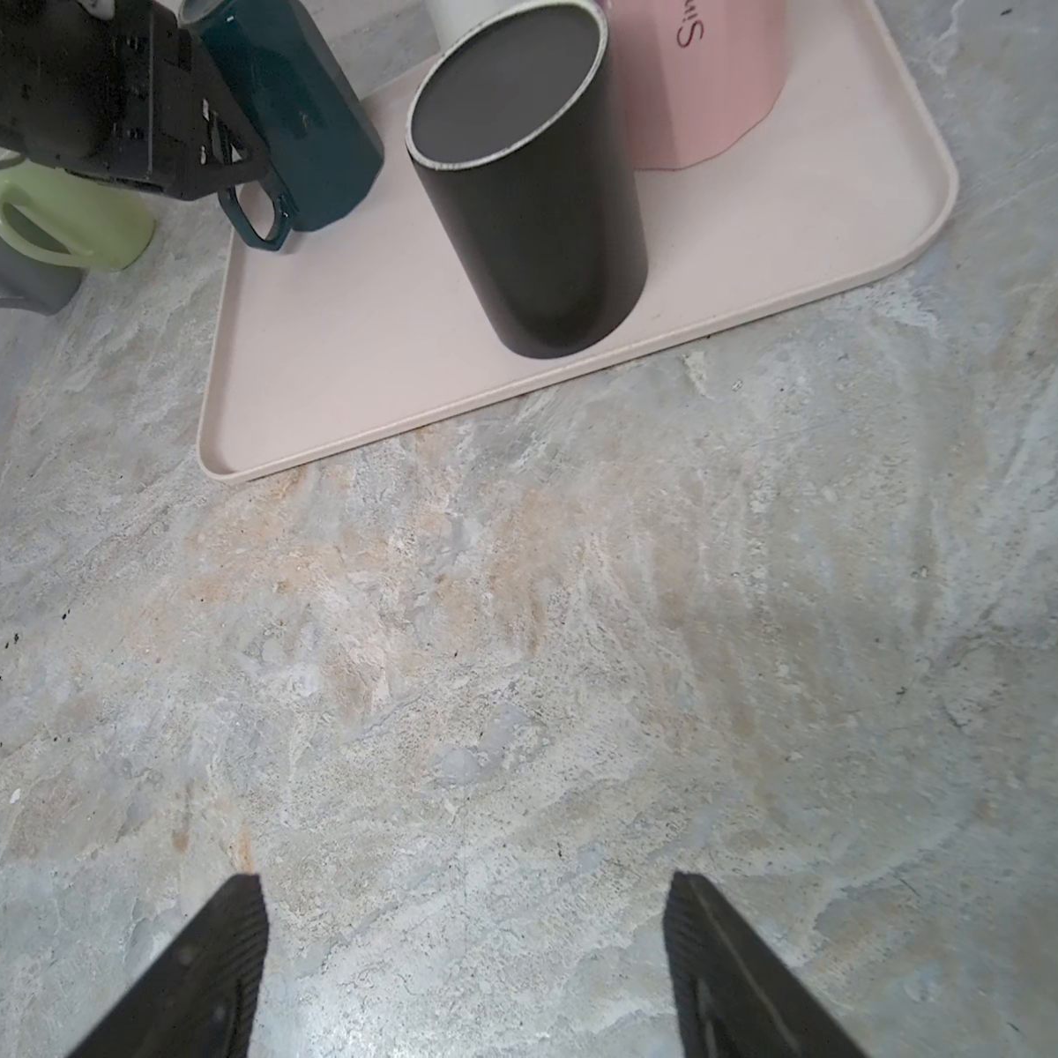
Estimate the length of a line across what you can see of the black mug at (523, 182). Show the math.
True span ~ 7.8 cm
Endpoints: (430, 199), (629, 164)
Apparent span = sqrt((629 - 430)**2 + (199 - 164)**2) = 202 px
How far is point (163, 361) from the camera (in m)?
0.442
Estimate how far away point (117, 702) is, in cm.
34.2
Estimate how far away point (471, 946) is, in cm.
22.0
